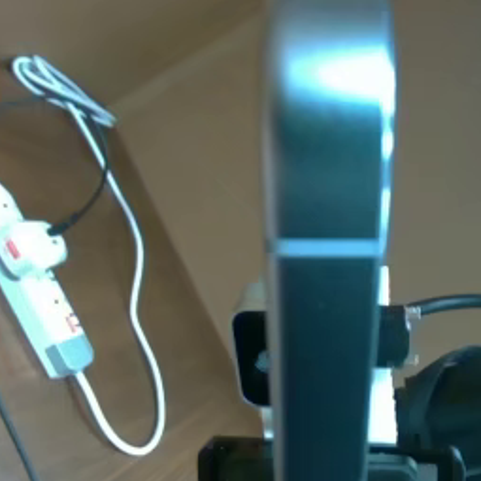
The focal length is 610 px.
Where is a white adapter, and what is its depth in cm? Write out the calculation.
Pixel: (23, 251)
Edges: (2, 289), (65, 256)
Apparent span = √((65 − 2)² + (289 − 256)²) = 71 px
Real span ≈ 6.5 cm
Depth = focal length × real span ÷ apparent span = 610 × 6.5 ÷ 71 = 55.8 cm
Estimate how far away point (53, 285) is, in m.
0.616
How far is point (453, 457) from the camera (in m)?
0.229
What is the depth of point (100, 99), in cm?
95.4
